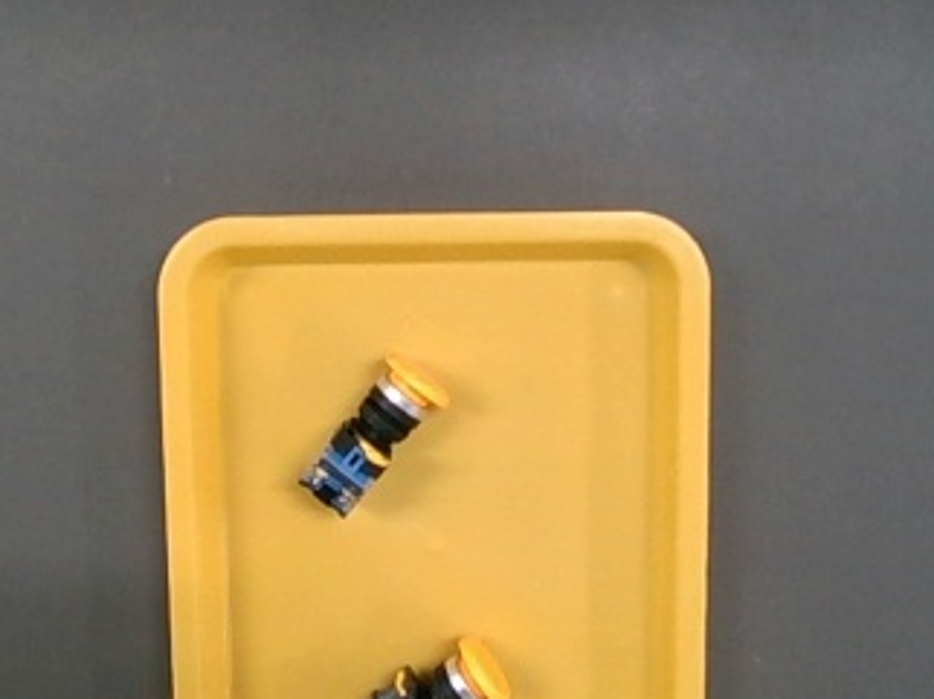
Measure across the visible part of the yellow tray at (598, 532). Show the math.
True size: about 26.6 cm
Edges: (166, 543), (706, 543)
Apparent size = 706 - 166 = 540 px
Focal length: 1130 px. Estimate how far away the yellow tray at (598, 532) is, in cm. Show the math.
Depth = focal length * true size / apparent size = 1130 * 26.6 / 540 = 55.7 cm
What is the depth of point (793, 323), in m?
0.564
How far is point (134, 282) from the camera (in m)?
0.577
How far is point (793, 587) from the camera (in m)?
0.577
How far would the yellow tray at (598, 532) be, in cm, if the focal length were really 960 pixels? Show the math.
Depth = focal length * true size / apparent size = 960 * 26.6 / 540 = 47.3 cm
